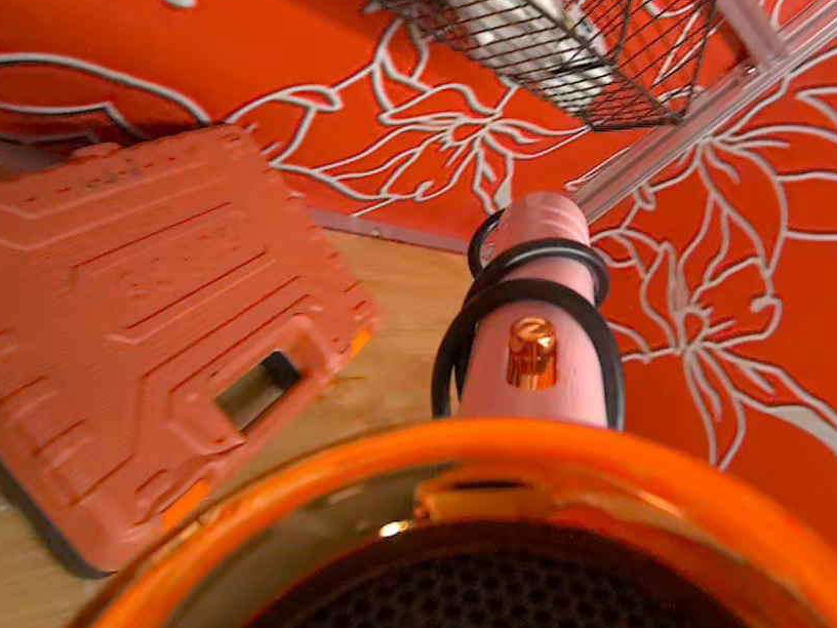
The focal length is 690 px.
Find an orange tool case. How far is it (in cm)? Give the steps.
Pixel: (120, 308)
Edge pixels: (17, 179), (243, 456)
Size in the image = √((243 - 17)² + (456 - 179)²) = 357 px
True size ≈ 18.1 cm
Distance from the camera = focal length · true size / size in the image = 690 · 18.1 / 357 = 35.0 cm
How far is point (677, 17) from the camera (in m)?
0.670
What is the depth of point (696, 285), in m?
0.840
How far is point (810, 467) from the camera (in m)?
0.754
